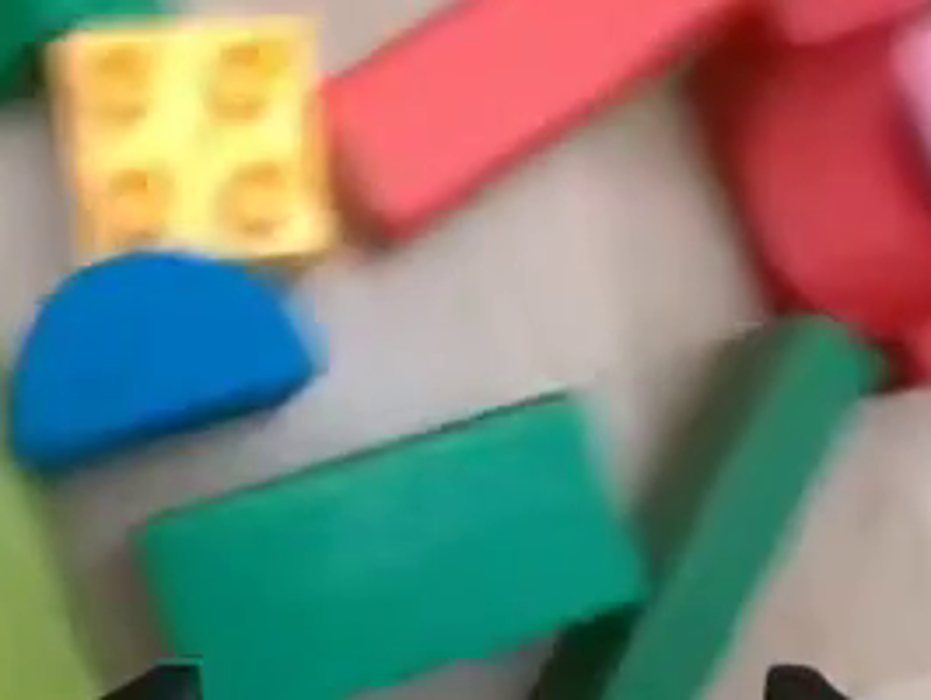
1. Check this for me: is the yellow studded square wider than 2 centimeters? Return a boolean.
True
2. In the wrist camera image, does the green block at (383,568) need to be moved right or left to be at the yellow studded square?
Left
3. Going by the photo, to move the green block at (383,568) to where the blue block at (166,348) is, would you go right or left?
Left
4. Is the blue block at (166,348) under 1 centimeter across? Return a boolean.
False
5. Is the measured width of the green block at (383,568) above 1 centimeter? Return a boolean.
True
